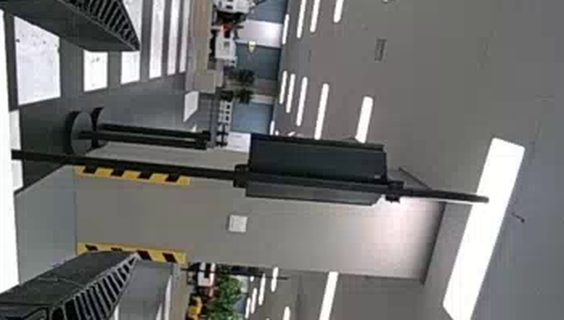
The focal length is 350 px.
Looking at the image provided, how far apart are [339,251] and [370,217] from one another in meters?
0.339

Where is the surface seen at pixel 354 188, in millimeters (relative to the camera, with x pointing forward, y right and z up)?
(1720, 350, -141)

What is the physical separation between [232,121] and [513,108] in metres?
10.094

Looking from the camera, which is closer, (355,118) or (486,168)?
(486,168)

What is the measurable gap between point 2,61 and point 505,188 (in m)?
2.389

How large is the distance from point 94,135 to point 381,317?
10.056ft

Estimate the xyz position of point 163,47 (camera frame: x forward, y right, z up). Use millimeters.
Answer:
(4252, -1495, 1414)

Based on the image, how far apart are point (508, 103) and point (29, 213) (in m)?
2.828

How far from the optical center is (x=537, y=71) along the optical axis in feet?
6.425

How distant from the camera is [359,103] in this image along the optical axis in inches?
185.55

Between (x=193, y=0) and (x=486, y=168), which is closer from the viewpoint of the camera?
(x=486, y=168)

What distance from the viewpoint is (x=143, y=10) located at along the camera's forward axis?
3355mm

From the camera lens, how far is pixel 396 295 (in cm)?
324.7

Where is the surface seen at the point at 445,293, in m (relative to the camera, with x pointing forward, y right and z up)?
(2.553, 1.168, -0.955)

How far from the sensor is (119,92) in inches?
116.41

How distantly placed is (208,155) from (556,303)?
217.4 cm

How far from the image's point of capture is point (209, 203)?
7.931ft

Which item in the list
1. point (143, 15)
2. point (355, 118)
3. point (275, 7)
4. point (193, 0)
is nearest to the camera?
point (143, 15)

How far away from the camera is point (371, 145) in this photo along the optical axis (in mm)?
1848

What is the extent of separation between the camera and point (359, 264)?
2.674 m

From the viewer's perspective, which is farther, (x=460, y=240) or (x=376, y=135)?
(x=376, y=135)

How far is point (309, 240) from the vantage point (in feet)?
8.451

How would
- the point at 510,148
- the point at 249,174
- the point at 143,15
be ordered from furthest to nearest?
the point at 143,15
the point at 510,148
the point at 249,174
